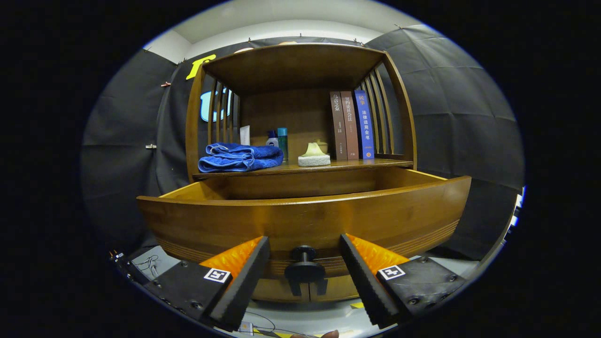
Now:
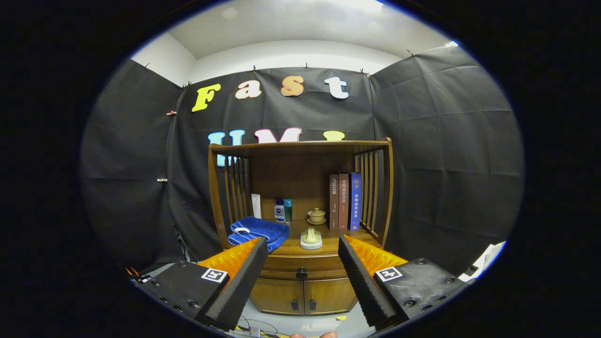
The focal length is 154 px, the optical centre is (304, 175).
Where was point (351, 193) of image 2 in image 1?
[358, 110]
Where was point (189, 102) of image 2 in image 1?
[184, 73]
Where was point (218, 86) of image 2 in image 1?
[213, 56]
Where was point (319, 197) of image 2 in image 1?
[319, 130]
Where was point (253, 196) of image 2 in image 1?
[242, 129]
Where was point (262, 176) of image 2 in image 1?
[254, 111]
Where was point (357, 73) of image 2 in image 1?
[350, 42]
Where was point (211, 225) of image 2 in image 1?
hidden
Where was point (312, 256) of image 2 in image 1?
[317, 167]
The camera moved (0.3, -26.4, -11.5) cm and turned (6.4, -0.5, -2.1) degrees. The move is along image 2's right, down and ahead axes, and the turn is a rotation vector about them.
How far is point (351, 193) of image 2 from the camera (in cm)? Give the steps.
Same point in image 1: (358, 110)
Lens distortion: too large to triangulate
Depth by eye: about 56.9 cm
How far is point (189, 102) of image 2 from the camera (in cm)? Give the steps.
Same point in image 1: (184, 73)
Lens distortion: too large to triangulate
Depth by eye: about 101.0 cm
